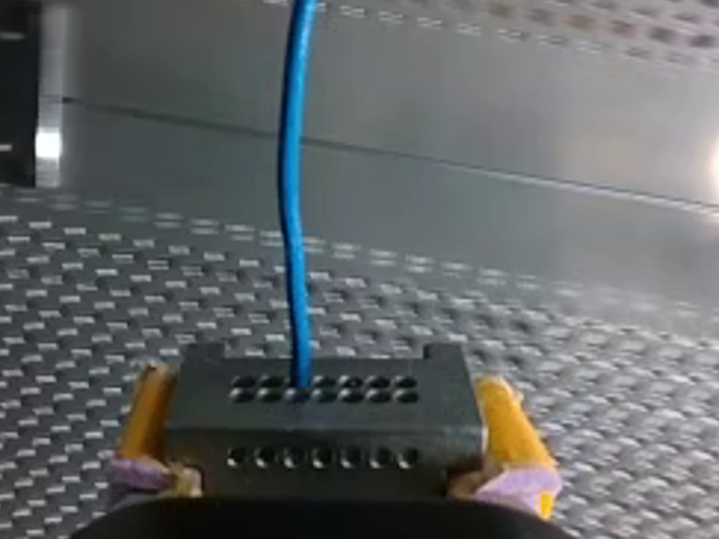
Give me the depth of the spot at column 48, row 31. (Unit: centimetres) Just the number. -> 46.3
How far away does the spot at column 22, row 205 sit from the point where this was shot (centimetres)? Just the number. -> 49.0
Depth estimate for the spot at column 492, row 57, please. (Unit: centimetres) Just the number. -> 45.7
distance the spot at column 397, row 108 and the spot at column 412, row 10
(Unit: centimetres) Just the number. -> 4.9
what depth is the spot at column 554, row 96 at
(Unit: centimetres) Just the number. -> 46.0
